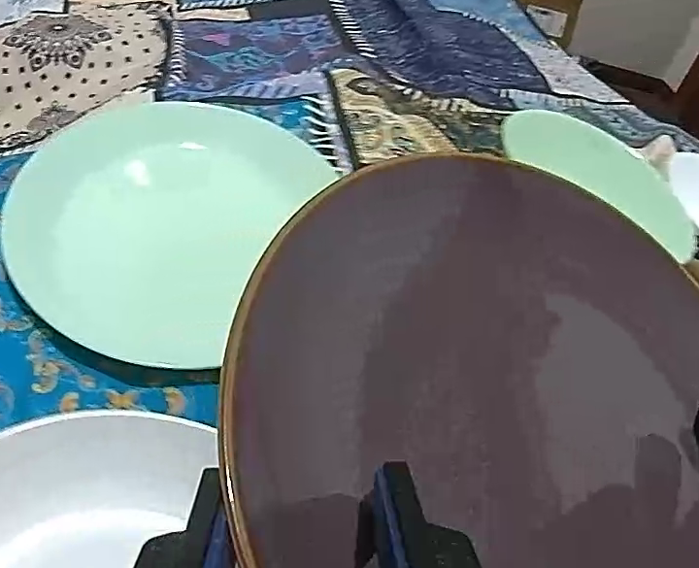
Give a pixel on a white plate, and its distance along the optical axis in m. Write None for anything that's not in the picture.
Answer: (21,542), 0.177 m
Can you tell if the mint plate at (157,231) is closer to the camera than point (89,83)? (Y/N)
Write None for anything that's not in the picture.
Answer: Y.
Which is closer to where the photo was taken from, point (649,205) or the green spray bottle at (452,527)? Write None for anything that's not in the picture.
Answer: None
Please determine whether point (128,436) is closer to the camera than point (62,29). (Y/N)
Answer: Y.
